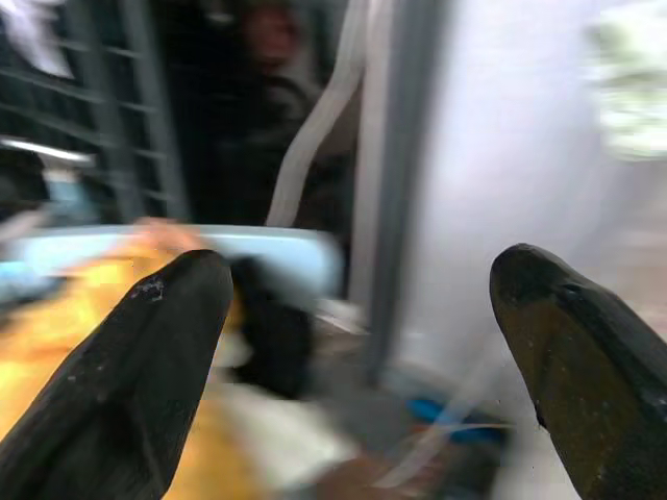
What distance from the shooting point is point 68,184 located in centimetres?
124.1

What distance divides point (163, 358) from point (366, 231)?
869 millimetres

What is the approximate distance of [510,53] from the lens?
656 mm

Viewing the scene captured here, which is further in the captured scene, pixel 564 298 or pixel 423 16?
pixel 423 16

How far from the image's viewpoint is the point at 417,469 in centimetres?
91.9

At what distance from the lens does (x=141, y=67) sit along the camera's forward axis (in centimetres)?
105.5

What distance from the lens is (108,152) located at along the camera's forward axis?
123.5cm

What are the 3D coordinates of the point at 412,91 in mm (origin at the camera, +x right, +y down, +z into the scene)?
(128, -264, 718)

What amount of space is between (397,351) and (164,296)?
39.90 inches

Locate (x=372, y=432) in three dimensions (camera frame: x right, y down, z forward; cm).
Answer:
(8.4, 44.4, 100.1)

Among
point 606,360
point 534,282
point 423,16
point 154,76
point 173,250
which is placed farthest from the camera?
point 154,76

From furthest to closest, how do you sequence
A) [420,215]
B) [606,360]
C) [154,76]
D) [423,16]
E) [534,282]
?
[154,76], [420,215], [423,16], [534,282], [606,360]

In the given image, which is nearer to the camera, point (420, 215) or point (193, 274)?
point (193, 274)

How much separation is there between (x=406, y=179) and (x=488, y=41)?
0.26m

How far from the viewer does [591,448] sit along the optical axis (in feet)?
0.21

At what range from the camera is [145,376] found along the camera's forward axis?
6.1cm

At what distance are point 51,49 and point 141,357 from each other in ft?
4.79

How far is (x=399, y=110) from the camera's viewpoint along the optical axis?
2.449 ft

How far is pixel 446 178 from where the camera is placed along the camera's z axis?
0.81 m

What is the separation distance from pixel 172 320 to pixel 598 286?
0.07m

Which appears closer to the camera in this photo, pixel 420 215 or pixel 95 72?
pixel 420 215

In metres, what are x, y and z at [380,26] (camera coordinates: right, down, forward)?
(0.078, -0.389, 0.747)
